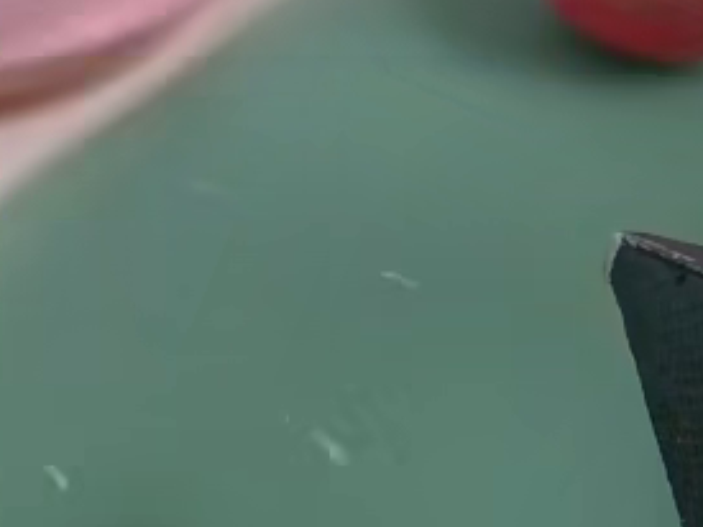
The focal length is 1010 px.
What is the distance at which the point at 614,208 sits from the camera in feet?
0.852

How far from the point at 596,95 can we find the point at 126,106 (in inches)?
5.15

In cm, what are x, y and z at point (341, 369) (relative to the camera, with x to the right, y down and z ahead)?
(-0.3, 2.1, 21.2)

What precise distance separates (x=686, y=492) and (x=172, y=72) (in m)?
0.211

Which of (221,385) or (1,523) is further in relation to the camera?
(221,385)

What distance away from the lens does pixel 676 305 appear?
0.316 feet

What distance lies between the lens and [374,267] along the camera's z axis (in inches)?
9.25

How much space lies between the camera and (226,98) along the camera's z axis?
10.73 inches

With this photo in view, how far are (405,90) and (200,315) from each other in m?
0.102

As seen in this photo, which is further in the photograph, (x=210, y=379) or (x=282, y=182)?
(x=282, y=182)

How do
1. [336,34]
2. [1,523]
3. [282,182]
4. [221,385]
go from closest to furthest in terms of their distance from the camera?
1. [1,523]
2. [221,385]
3. [282,182]
4. [336,34]

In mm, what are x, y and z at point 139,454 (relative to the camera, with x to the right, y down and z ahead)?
(-40, 36, 190)

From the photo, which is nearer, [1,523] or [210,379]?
[1,523]

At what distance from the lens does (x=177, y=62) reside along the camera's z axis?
0.928ft

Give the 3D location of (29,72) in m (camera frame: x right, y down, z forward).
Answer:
(-0.083, -0.049, 0.250)

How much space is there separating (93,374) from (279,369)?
38mm

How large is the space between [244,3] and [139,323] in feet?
0.442

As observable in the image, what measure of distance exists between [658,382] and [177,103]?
0.192 meters

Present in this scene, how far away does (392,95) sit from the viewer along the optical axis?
282 mm

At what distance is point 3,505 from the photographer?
0.177 metres

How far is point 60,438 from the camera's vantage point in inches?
7.45

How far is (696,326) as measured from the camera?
9.3 cm

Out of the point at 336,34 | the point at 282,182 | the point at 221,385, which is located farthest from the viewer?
the point at 336,34
